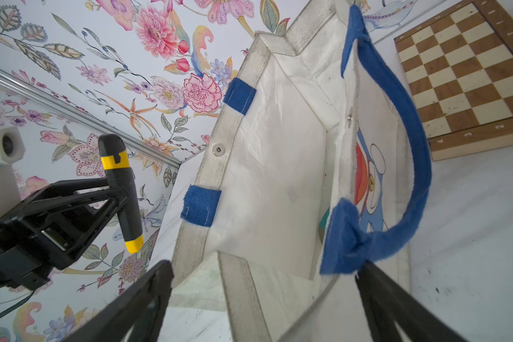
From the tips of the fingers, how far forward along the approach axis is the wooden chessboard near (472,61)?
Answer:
The wooden chessboard near (472,61): 232 mm.
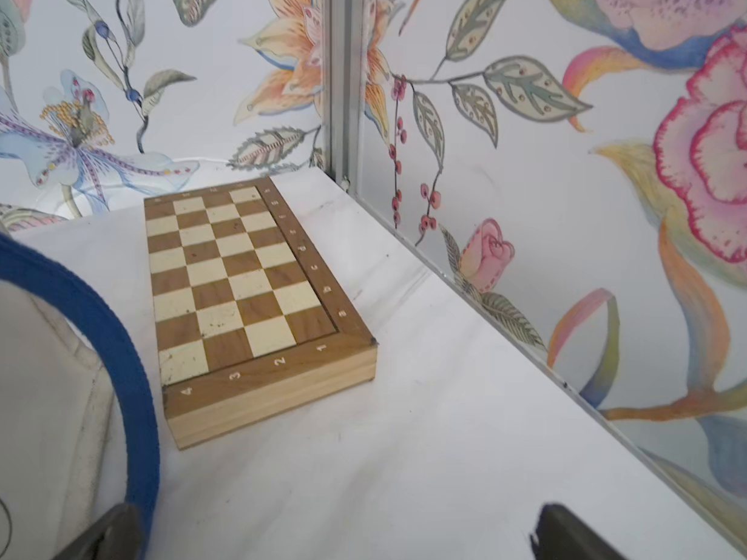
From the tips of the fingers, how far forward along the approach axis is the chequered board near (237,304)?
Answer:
The chequered board near (237,304): 171 mm.
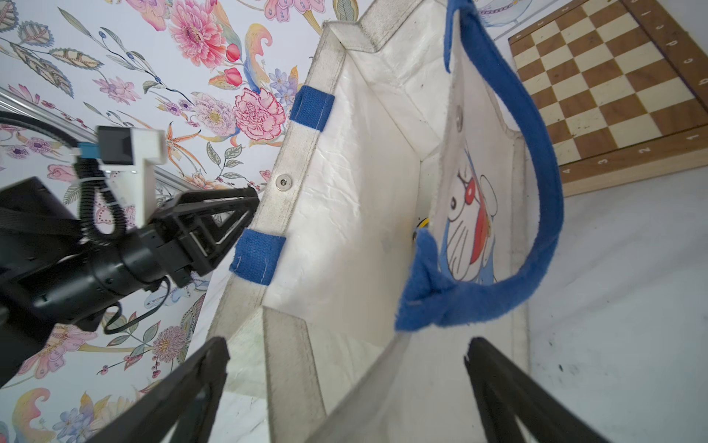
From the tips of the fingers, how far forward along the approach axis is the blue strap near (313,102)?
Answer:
The blue strap near (313,102): 202 mm.
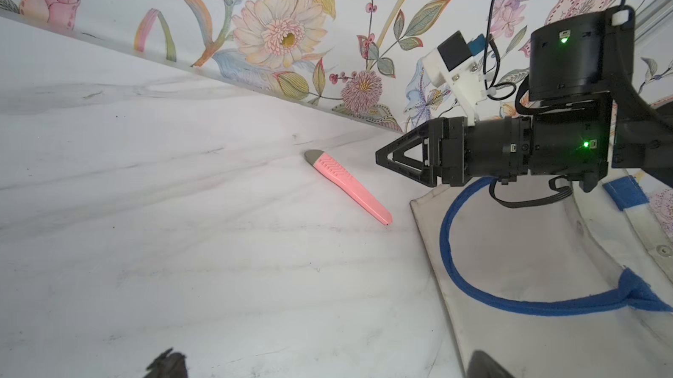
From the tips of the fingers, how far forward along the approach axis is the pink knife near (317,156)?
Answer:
The pink knife near (317,156): 331 mm.
